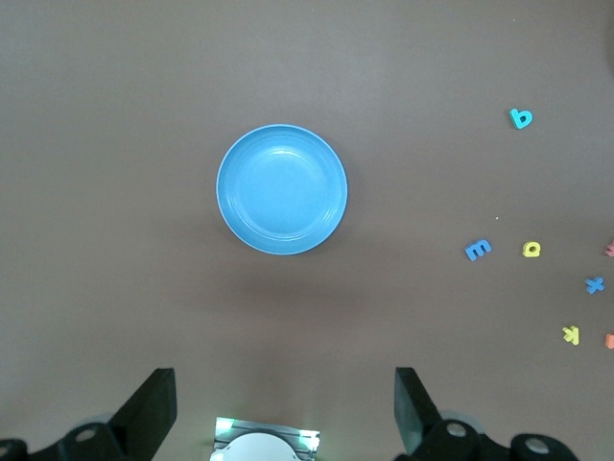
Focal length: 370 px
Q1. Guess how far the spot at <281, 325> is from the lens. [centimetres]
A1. Around 64cm

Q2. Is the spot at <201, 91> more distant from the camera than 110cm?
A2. No

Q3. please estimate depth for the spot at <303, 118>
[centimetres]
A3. Around 56cm

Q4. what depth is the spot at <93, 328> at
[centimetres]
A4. Around 64cm

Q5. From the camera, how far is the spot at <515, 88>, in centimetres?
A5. Around 55cm

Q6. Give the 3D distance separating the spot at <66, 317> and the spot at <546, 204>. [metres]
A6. Around 0.82m

